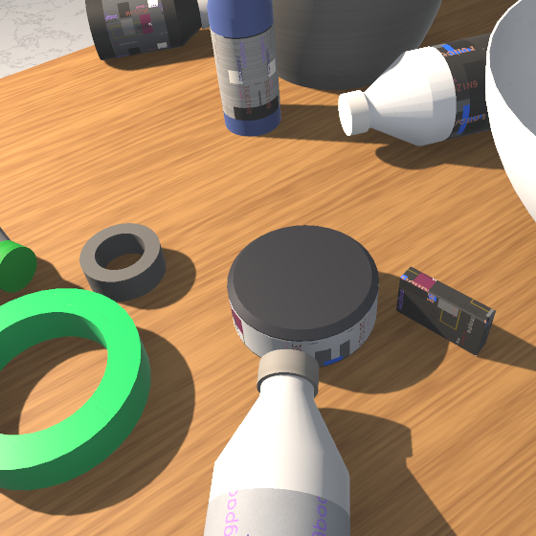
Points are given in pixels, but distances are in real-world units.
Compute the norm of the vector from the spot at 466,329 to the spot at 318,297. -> 8 cm
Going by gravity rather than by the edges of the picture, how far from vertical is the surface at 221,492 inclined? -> 43 deg
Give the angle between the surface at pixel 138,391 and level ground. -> 90 deg
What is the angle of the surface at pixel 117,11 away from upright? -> 49 deg
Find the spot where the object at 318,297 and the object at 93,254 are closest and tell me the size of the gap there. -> 5 cm
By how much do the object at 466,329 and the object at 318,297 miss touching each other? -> 1 cm
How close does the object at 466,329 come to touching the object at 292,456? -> 7 cm
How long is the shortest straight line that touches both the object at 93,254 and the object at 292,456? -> 11 cm
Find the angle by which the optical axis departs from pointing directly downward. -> 42 deg
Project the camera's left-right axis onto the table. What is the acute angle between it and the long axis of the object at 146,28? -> 11 deg
